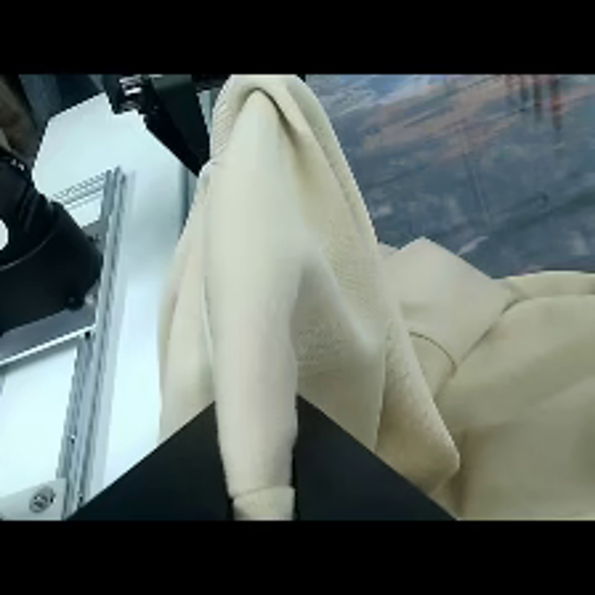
- Is it the spot at pixel (x=545, y=418) or the spot at pixel (x=19, y=304) that's closer to the camera? Answer in a sentence.
- It looks like the spot at pixel (x=545, y=418) is nearer.
- Give me the range from the camera to the spot at pixel (x=426, y=320). I need it in cm. Tell me briefly.
- Approximately 41.6 cm.
- If I'm looking through this camera, how far away is the spot at pixel (x=476, y=442) in cm? Tell me briefly.
- Roughly 35.4 cm.
- depth of the spot at pixel (x=57, y=163) relative to the spot at pixel (x=460, y=479), how much more
I need it in cm. Tell me briefly.
- Roughly 63.3 cm farther from the camera.
- Report the depth value at the spot at pixel (x=591, y=428). I need it in cm. Answer in a sentence.
- It's roughly 30.9 cm from the lens.
